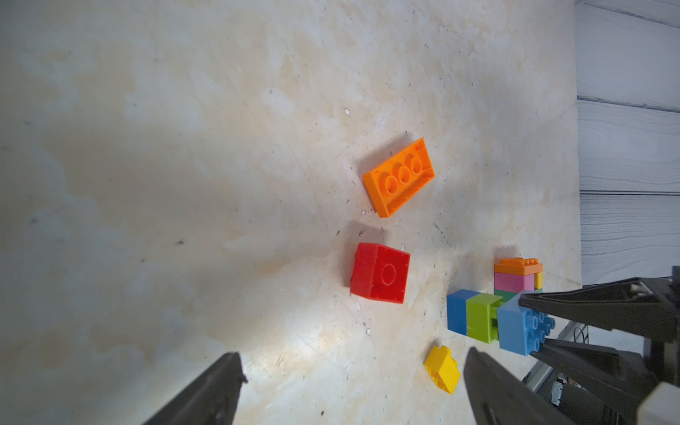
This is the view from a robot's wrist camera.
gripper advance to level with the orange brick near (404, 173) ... 11 centimeters
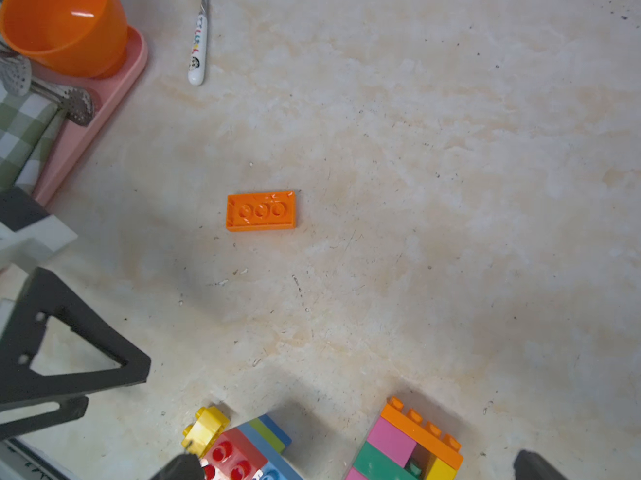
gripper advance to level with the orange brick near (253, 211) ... 23 centimeters
